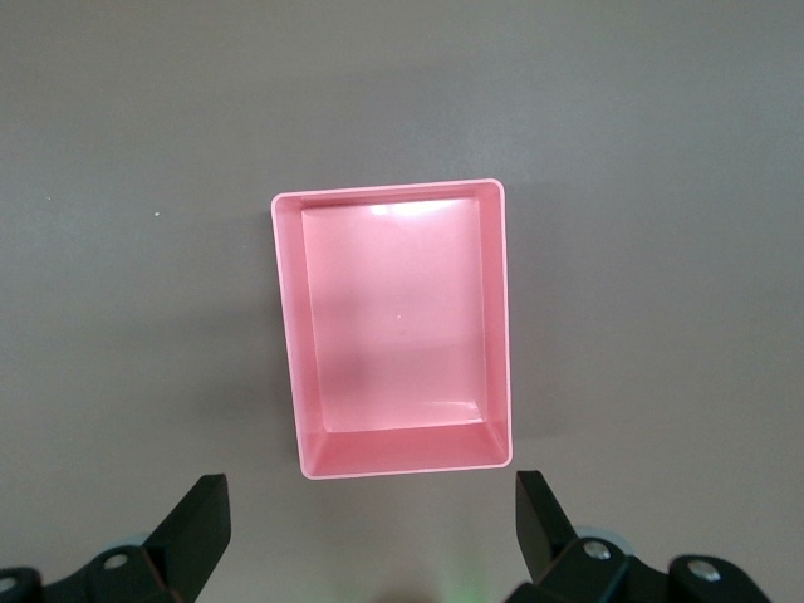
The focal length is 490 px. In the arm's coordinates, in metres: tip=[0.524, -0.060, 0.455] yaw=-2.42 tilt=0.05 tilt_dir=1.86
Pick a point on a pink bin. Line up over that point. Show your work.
Pink bin: at (495, 313)
Where the gripper would land: (400, 291)
Offset right in the image ≈ 0.111 m
Offset up in the image ≈ -0.019 m
Image right, in the arm's axes = (cos(yaw), sin(yaw)) = (cos(-2.42), sin(-2.42)) = (-0.751, -0.661)
Image up, in the arm's axes = (-sin(yaw), cos(yaw)) = (0.661, -0.751)
Move = offset right × image right + offset up × image up = 0.111 × (-0.751, -0.661) + (-0.019) × (0.661, -0.751) = (-0.096, -0.059) m
Goal = tip + move = (0.524, -0.060) + (-0.096, -0.059) = (0.428, -0.119) m
Distance to move = √((-0.096)² + (-0.059)²) = 0.113 m
Lined up already (within 0.02 m)? 0.113 ≥ 0.02, so no
